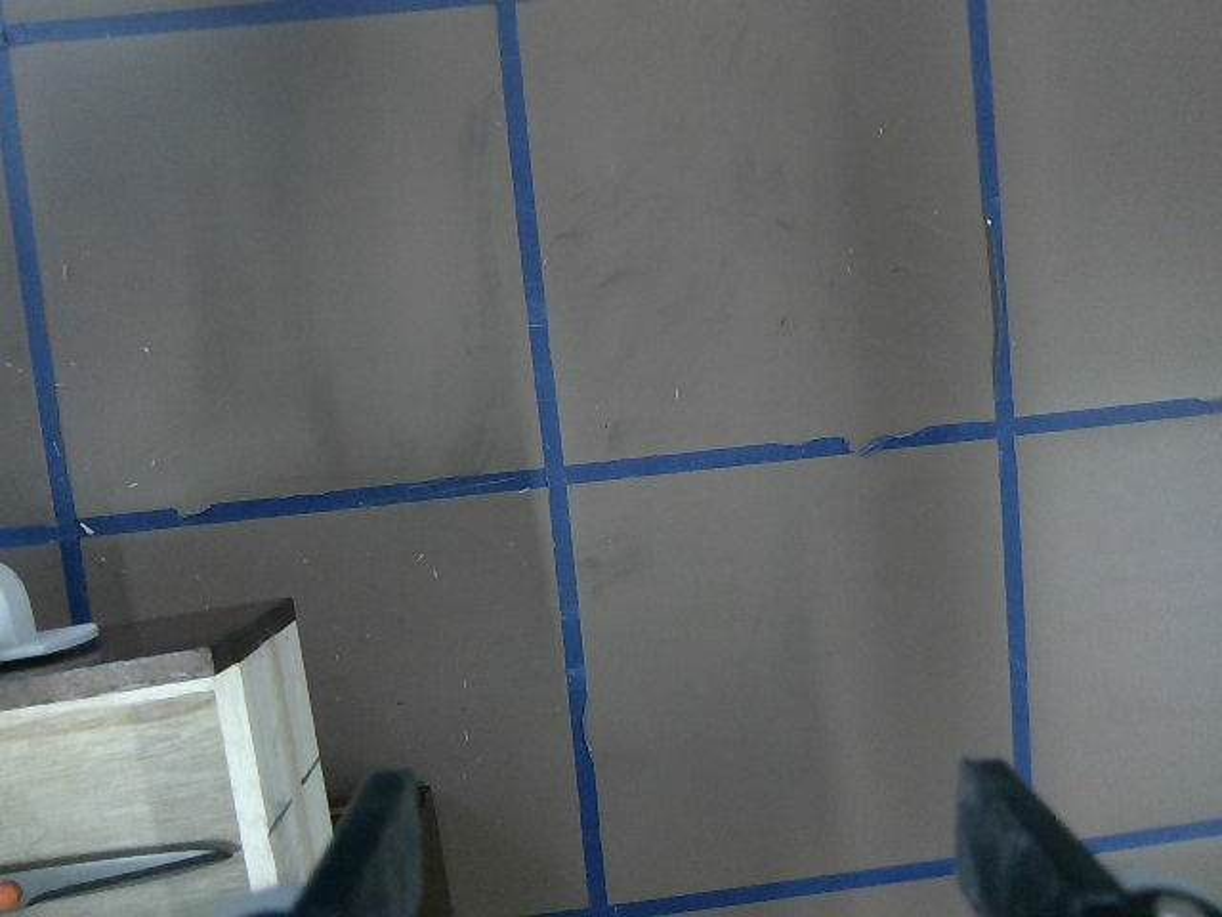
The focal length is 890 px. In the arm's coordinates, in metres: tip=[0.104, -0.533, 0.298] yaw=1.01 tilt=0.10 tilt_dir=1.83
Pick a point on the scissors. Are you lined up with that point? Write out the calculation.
Scissors: at (27, 883)
Spot straight below the gripper: (603, 556)
Offset right in the image ≈ -0.226 m
Offset up in the image ≈ -0.102 m
Image right, in the arm's axes = (cos(yaw), sin(yaw)) = (cos(1.01), sin(1.01)) = (0.532, 0.847)
Image up, in the arm's axes = (-sin(yaw), cos(yaw)) = (-0.847, 0.532)
Move = offset right × image right + offset up × image up = -0.226 × (0.532, 0.847) + (-0.102) × (-0.847, 0.532) = (-0.034, -0.246) m
Goal = tip + move = (0.104, -0.533) + (-0.034, -0.246) = (0.070, -0.779) m
Distance to move = √((-0.034)² + (-0.246)²) = 0.248 m
Lined up (within 0.02 m)? 0.248 ≥ 0.02, so no
